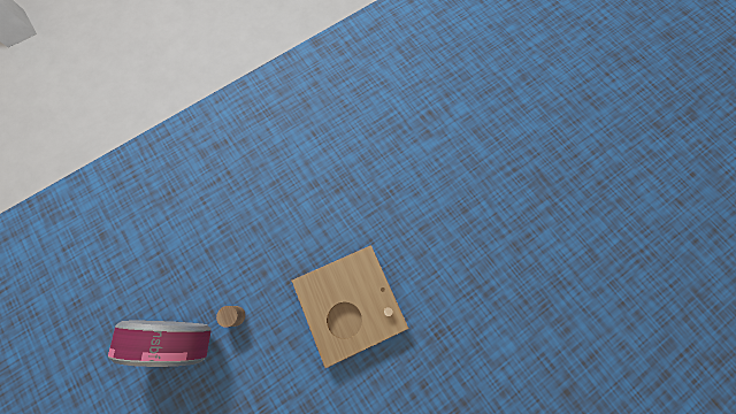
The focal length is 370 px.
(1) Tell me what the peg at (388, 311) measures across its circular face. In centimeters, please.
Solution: About 0.9 centimetres
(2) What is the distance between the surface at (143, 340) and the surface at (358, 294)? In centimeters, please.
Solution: About 20.3 centimetres
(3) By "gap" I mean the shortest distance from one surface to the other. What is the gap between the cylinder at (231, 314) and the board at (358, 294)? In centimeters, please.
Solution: About 6.3 centimetres
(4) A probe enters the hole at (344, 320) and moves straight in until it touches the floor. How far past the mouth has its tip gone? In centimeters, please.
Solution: About 1.2 centimetres
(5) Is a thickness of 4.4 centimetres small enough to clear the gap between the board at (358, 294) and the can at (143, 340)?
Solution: Yes
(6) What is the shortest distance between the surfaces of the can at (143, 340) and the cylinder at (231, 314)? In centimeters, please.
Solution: About 0.9 centimetres
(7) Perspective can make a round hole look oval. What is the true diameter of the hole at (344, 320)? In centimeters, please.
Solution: About 3.8 centimetres
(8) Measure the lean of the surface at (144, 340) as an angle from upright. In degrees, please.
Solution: About 83 degrees
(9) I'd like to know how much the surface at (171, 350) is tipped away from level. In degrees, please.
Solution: About 39 degrees
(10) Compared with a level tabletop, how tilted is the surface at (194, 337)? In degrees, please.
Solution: About 67 degrees
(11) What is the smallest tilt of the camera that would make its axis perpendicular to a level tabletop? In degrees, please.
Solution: About 16 degrees
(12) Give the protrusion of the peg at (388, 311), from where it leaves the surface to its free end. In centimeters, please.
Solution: About 1.0 centimetres
